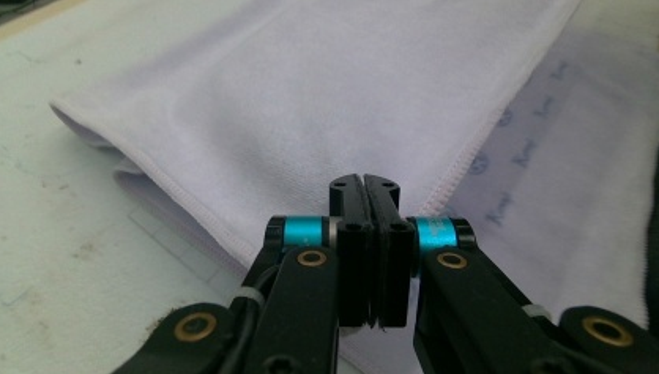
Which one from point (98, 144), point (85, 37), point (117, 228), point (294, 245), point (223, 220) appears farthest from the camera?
point (85, 37)

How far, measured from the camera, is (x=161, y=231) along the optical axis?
202 mm

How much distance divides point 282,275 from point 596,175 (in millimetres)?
242

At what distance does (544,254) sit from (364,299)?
156 millimetres

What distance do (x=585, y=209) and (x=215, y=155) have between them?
0.226m

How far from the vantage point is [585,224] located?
20.2 centimetres

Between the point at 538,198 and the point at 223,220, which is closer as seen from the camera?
the point at 223,220

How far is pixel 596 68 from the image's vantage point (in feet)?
0.938

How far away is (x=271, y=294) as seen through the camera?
62 millimetres

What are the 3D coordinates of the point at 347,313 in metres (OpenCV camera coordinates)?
(0.004, 0.031, 0.084)

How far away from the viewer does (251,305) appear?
6.4 cm

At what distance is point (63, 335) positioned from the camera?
16.9 centimetres

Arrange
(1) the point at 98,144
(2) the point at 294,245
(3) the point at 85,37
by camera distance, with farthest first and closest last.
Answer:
(3) the point at 85,37 > (1) the point at 98,144 > (2) the point at 294,245

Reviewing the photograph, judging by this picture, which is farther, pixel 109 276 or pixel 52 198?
pixel 52 198

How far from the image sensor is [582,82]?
0.905 ft

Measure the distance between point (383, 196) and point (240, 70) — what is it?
17.2 centimetres

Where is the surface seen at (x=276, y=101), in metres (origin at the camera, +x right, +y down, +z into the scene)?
(-0.032, -0.052, 0.210)

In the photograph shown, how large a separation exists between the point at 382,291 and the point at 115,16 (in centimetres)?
40.0

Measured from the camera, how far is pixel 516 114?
0.256m

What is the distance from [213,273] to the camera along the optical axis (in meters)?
0.187

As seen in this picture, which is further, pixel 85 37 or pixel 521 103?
pixel 85 37

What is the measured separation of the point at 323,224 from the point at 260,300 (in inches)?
1.08

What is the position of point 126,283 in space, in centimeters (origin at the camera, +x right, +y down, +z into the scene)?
(-11.0, 5.2, 18.4)
